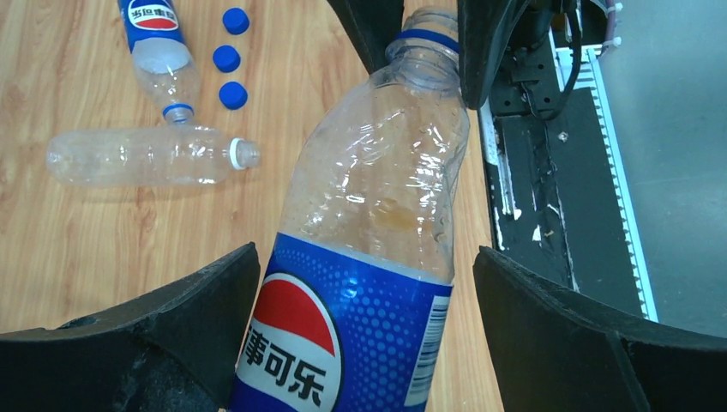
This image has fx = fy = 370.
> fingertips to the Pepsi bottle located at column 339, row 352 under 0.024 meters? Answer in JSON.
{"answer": false}
